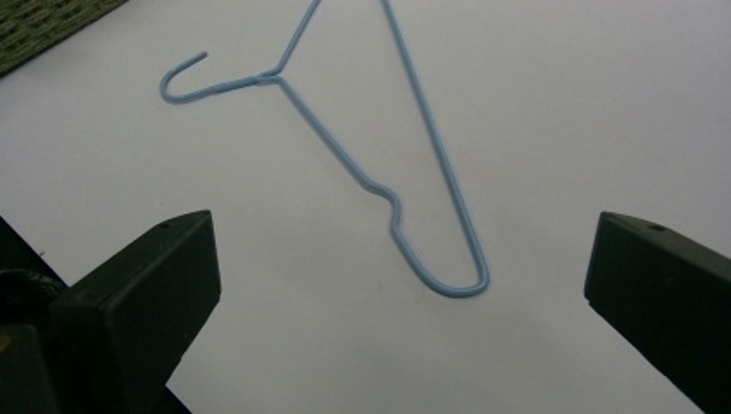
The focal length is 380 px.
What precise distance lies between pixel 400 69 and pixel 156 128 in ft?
0.63

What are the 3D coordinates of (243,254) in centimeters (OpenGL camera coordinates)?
(-7.0, -2.8, -21.8)

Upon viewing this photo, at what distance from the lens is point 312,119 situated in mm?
267

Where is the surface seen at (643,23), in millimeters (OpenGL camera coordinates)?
(209, 137, -278)

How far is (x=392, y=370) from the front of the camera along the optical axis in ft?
0.58

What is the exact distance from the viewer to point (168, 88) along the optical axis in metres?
0.31

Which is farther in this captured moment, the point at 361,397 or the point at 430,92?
the point at 430,92

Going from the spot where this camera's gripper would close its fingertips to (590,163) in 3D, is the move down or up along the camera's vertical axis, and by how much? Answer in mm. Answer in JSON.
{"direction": "up", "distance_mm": 32}

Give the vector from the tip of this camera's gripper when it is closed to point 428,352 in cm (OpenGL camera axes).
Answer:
(2.1, -6.3, -6.5)

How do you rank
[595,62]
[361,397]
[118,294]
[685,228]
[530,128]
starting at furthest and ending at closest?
[595,62] → [530,128] → [685,228] → [361,397] → [118,294]

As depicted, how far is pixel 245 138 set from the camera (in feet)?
0.87

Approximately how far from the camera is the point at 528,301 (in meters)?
0.18

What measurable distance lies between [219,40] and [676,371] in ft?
1.22

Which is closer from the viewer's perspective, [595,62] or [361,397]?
[361,397]

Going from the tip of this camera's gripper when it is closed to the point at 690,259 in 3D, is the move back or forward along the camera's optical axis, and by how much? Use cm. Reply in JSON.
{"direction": "back", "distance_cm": 4.4}

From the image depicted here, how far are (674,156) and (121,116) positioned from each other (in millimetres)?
384

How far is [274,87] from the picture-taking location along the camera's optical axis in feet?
0.96

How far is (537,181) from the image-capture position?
218 mm

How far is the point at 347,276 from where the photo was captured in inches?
7.98

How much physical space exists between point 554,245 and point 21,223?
0.34 metres

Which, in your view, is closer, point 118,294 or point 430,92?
point 118,294

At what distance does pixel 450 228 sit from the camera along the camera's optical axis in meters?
0.21

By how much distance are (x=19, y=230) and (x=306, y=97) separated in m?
0.21

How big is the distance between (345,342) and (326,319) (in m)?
0.01

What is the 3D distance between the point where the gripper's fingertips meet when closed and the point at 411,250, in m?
0.10

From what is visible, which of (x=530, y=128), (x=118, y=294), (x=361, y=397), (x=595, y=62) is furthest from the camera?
(x=595, y=62)

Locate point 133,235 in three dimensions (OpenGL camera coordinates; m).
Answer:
(-0.145, -0.018, -0.234)
